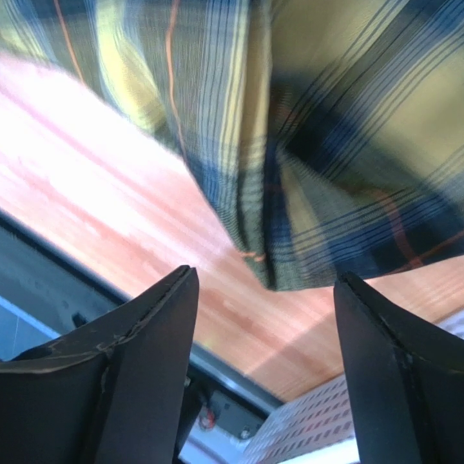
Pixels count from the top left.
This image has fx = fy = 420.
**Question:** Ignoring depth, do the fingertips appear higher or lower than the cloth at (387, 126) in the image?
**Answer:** lower

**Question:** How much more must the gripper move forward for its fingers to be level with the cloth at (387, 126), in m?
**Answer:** 0.090 m

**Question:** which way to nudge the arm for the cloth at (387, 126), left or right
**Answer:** right

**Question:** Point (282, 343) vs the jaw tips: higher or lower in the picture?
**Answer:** lower

